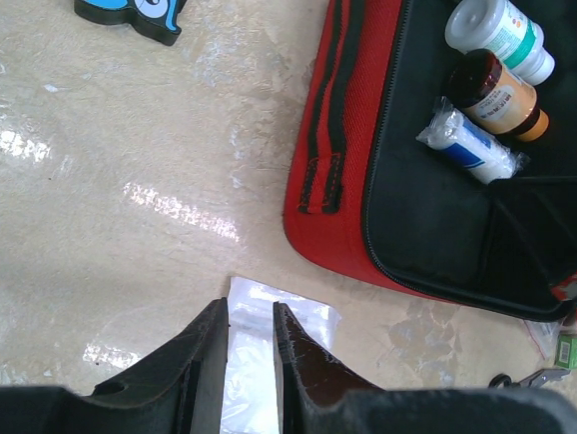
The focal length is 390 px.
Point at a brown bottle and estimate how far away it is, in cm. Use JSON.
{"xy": [496, 99], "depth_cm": 29.5}
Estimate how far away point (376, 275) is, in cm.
21.2
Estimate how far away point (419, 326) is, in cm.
34.0
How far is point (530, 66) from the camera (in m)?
0.321
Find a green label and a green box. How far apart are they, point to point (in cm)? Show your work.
Green label: at (520, 54), depth: about 30.8 cm
Green box: at (569, 357), depth: about 43.3 cm
Gap in the image plane: about 31.1 cm
Depth gap = 43.3 - 30.8 = 12.5 cm
Total distance = sqrt(gap in the image plane^2 + depth gap^2) = sqrt(31.1^2 + 12.5^2) = 33.5 cm
